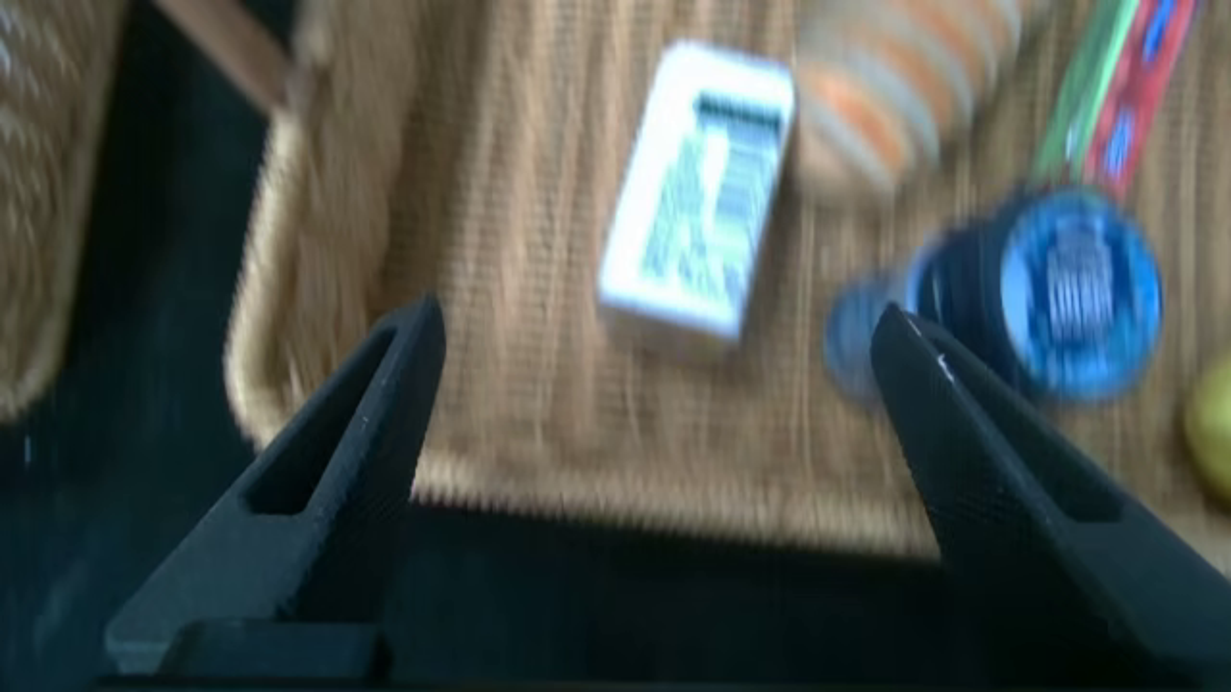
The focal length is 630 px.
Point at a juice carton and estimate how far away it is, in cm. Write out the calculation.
Location: (697, 193)
Edges: (628, 171), (769, 207)
Span in the image = √((769 − 628)² + (207 − 171)²) = 146 px
Actual span ≈ 4.1 cm
Depth = focal length × actual span ÷ span in the image = 630 × 4.1 ÷ 146 = 17.7 cm
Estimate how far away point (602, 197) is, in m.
0.224
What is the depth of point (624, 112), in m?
0.227
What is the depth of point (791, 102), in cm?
18.1
